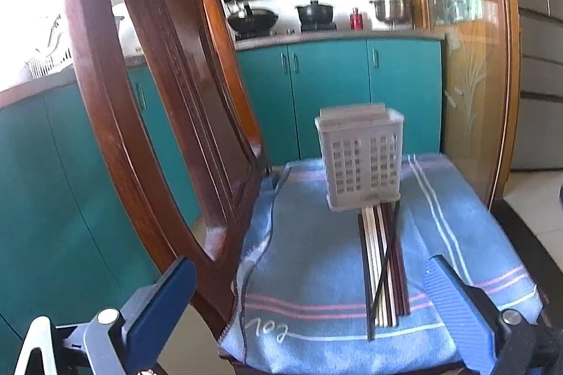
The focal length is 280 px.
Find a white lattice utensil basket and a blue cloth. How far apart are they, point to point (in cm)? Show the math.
White lattice utensil basket: pixel (360, 138), depth ≈ 44.2 cm
Blue cloth: pixel (299, 317), depth ≈ 29.3 cm
Gap in the image plane ≈ 24.3 cm
Depth gap = 44.2 - 29.3 = 14.9 cm
Straight-line distance = √(gap in the image plane² + depth gap²) = √(24.3² + 14.9²) = 28.5 cm
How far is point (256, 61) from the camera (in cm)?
139.7
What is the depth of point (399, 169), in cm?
47.8
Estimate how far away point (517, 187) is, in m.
1.261
